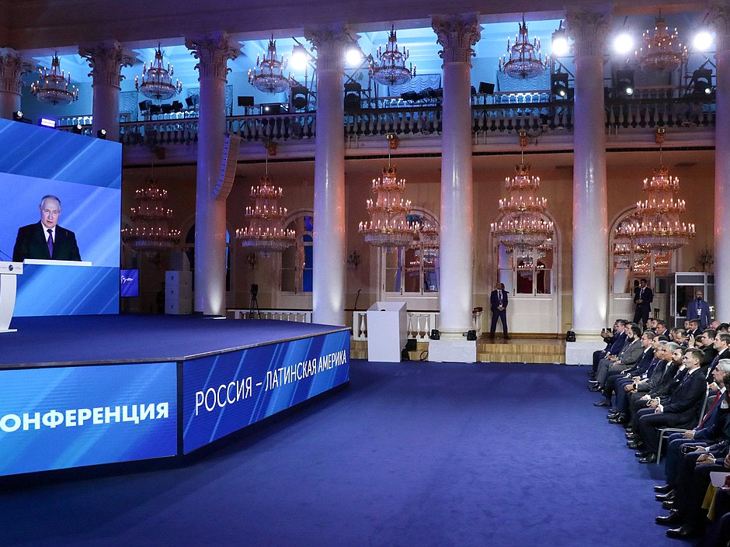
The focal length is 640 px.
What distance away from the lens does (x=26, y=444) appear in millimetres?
4826

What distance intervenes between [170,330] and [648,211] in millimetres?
8911

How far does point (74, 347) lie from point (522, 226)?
851cm

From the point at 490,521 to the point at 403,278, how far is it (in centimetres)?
1356

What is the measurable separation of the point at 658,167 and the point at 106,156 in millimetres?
12362

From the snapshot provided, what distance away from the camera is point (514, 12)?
40.8 ft

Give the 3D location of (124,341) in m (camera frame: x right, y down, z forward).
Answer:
(-2.49, 0.71, 6.85)

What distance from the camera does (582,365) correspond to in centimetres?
1199

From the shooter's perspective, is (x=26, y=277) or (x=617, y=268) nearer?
(x=26, y=277)

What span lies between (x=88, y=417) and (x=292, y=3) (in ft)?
35.8

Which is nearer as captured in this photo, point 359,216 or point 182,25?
point 182,25

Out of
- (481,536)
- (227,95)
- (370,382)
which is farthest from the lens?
(227,95)

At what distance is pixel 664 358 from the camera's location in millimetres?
6195

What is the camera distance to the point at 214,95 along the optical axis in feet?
45.7

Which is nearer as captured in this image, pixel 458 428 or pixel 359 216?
pixel 458 428

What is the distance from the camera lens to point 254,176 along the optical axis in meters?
18.0

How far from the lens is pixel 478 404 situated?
7.98 meters

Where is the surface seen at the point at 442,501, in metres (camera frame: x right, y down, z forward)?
(0.53, 1.57, 4.36)

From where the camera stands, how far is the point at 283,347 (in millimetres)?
6976

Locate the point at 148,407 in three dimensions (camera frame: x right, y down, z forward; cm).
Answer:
(-172, 107, 523)

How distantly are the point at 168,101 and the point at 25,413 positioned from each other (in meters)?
17.4

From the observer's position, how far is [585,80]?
474 inches

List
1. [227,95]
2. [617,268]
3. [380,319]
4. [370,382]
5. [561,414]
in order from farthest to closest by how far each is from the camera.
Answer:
[227,95]
[617,268]
[380,319]
[370,382]
[561,414]
